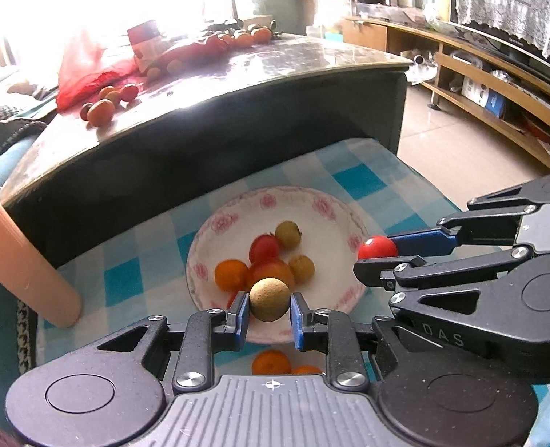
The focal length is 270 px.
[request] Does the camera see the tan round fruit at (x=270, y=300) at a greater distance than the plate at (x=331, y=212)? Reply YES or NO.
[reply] NO
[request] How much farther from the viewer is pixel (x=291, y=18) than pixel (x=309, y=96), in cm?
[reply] Approximately 182.3 centimetres
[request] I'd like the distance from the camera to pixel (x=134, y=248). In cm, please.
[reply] Approximately 32.6 centimetres
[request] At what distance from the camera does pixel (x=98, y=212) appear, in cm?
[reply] Approximately 30.1 centimetres
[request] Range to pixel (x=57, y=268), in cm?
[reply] Approximately 31.6 centimetres
